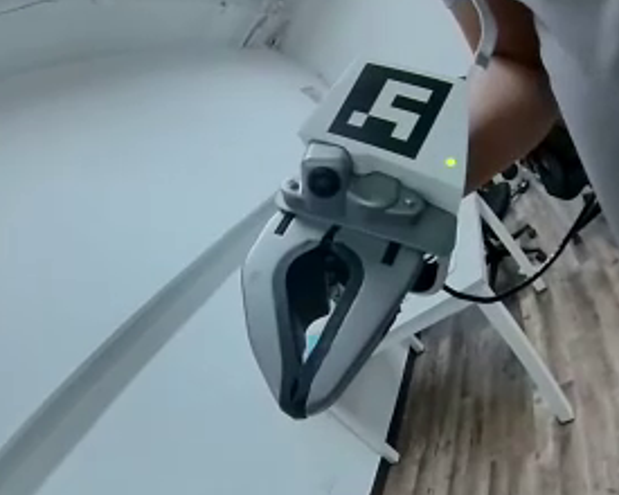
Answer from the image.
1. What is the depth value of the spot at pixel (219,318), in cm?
146.1
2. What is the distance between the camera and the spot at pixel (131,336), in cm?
116.4
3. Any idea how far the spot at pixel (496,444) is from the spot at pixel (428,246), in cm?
146.4
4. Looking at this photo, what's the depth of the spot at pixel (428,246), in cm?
17.6
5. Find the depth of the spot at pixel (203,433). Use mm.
1086
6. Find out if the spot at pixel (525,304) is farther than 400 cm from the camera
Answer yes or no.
no
